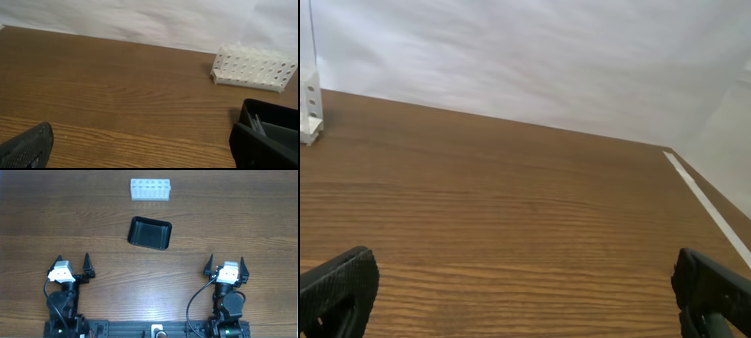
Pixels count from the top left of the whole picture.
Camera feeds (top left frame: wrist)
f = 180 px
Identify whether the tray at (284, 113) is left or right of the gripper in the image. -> Right, that's it.
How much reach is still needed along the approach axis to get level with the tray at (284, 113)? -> The tray at (284, 113) is 0.216m ahead.
